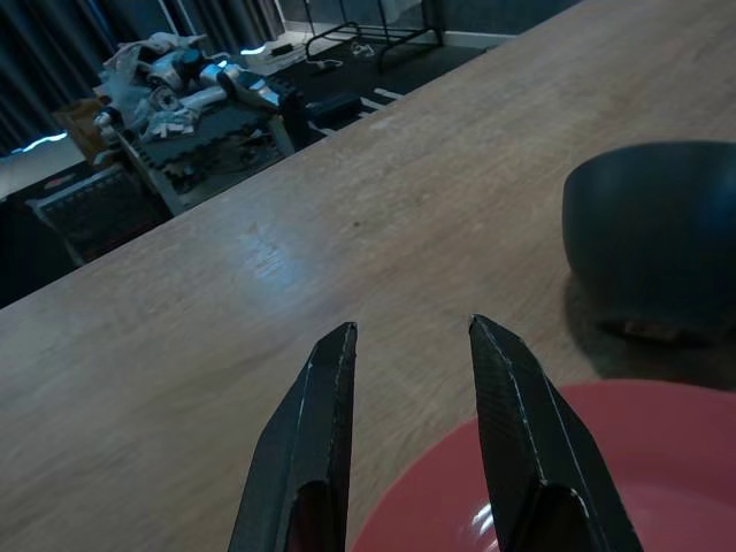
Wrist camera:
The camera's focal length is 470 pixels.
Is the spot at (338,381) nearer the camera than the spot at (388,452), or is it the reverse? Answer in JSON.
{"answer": "spot at (338,381)"}
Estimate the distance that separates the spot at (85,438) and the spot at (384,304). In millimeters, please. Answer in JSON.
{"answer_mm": 183}
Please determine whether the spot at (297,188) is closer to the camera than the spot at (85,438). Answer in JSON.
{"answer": false}
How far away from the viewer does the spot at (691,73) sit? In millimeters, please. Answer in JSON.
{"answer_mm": 381}
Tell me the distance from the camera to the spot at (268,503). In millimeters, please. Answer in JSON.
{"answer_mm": 65}
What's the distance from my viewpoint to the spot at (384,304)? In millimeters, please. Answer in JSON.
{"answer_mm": 275}
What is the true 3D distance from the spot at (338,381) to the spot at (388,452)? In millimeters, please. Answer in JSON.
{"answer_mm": 136}
